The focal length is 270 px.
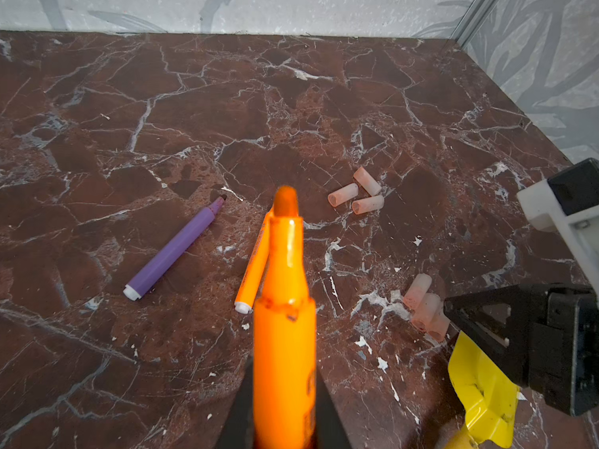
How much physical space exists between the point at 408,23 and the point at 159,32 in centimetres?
51.1

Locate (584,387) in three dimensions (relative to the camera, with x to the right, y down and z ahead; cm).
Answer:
(16.6, 8.9, 16.5)

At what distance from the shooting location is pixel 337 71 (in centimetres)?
45.5

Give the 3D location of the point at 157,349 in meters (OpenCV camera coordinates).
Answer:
(-0.112, 0.092, 0.203)

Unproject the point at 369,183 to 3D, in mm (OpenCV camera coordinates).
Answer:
(85, -47, 335)

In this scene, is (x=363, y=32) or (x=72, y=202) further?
(x=363, y=32)

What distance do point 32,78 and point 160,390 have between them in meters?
0.356

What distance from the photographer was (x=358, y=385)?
0.230 m

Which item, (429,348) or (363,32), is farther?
(363,32)

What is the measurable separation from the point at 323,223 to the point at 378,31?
19.71 inches

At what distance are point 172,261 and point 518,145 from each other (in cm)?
57.6

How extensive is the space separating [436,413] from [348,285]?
123 mm

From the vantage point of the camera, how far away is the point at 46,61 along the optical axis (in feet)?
1.015

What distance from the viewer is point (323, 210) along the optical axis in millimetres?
309

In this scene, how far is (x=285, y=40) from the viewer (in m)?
0.460

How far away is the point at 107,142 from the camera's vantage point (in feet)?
0.913

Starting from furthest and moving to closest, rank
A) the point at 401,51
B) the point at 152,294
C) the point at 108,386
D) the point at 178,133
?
the point at 401,51 → the point at 178,133 → the point at 152,294 → the point at 108,386

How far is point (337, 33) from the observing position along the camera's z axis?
55.0 centimetres

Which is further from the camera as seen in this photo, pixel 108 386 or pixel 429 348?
pixel 429 348

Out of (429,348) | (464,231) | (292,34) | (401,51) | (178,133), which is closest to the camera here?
(429,348)

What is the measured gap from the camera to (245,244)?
26.4 cm

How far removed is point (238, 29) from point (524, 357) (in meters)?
0.553

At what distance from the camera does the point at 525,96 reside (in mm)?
606
